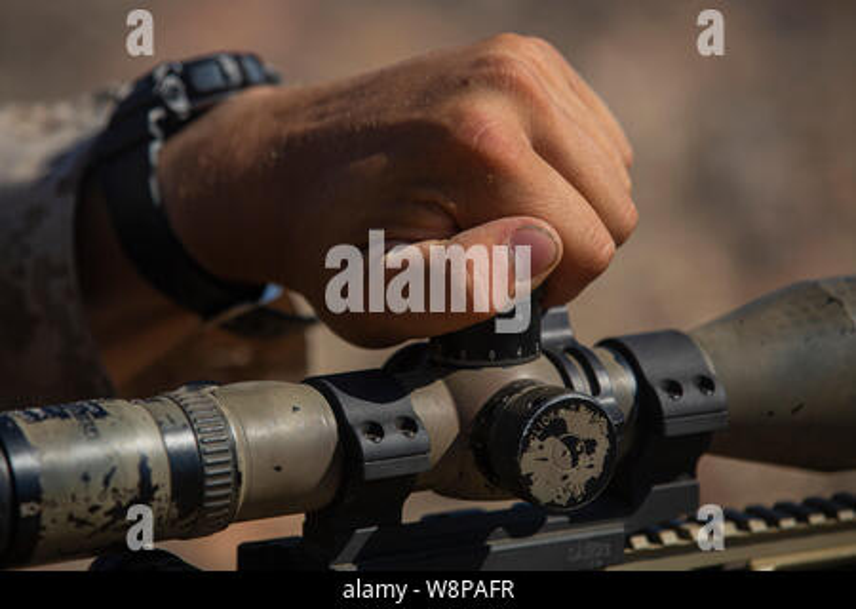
Q1. How far should the jaws open to grab the black wristwatch in cm?
A1. Approximately 4.1 cm.

Q2. What length does the black wristwatch have in cm?
A2. Approximately 8.0 cm.

